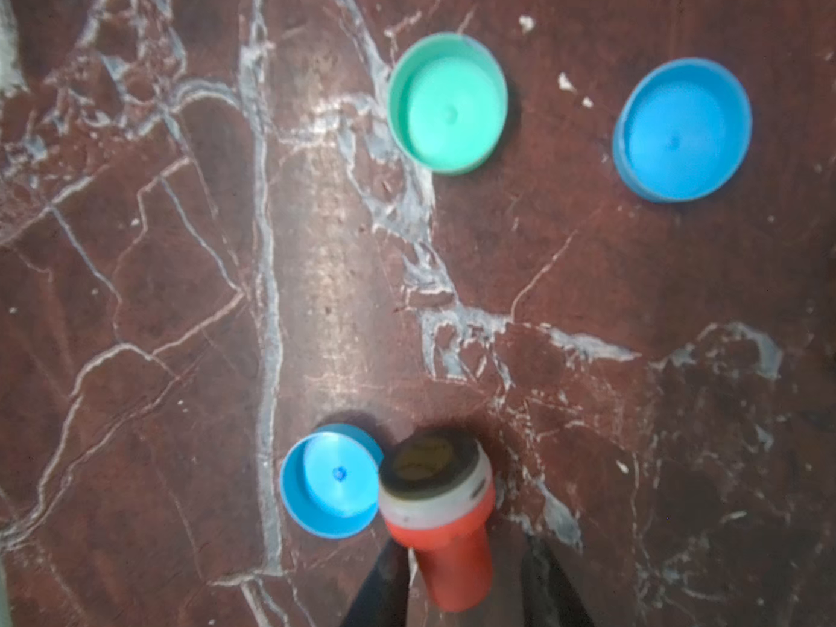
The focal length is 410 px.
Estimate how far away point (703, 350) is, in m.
0.100
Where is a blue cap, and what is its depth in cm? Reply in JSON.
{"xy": [330, 480], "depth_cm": 11.0}
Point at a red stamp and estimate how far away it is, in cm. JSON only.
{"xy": [446, 532], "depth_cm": 8.4}
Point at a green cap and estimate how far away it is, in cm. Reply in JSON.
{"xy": [447, 102], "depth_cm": 9.5}
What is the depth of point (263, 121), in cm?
10.1
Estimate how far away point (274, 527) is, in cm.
11.6
